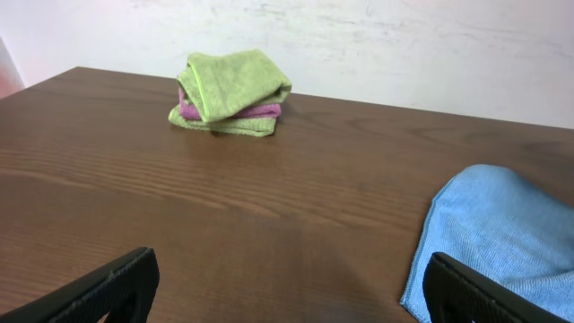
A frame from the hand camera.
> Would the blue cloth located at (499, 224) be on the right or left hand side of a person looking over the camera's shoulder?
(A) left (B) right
B
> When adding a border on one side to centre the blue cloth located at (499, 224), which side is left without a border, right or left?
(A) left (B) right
A
